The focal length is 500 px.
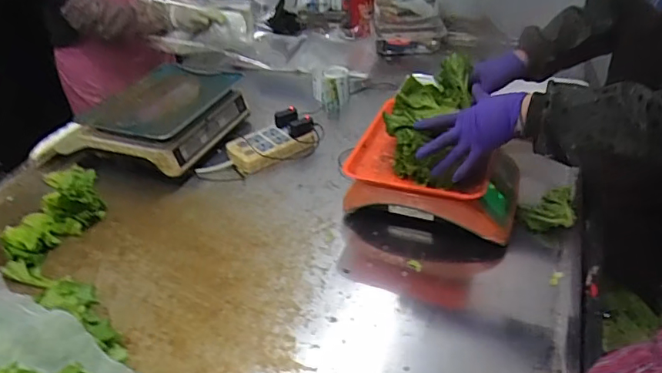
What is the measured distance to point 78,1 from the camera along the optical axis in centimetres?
122.3

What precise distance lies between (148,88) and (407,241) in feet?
2.302

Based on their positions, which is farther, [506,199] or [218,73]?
[218,73]

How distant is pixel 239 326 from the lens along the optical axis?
73.4 cm

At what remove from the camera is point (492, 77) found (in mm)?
902

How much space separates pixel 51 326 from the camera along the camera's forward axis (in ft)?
2.050

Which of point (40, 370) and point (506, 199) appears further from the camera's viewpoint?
point (506, 199)

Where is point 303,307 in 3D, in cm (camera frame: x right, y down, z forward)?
(-4.1, 18.4, 75.8)

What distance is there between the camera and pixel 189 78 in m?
1.197

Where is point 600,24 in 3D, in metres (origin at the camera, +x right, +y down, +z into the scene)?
(0.490, -0.294, 0.907)

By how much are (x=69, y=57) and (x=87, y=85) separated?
94mm

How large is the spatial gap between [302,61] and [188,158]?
808 millimetres

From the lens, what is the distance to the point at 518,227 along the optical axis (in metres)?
0.874

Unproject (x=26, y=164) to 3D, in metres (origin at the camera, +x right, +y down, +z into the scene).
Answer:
(-0.672, -0.048, 1.102)

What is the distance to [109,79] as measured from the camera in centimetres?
142.3

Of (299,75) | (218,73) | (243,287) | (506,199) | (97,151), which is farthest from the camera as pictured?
(299,75)

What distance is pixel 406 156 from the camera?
785 mm

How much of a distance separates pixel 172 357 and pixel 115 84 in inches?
39.15

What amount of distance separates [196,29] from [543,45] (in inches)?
32.81

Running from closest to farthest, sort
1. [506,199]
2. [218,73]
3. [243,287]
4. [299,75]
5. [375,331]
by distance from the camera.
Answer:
[375,331]
[243,287]
[506,199]
[218,73]
[299,75]

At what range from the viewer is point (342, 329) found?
71.9 centimetres

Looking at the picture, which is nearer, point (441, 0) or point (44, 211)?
point (44, 211)

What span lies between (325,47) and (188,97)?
2.033ft
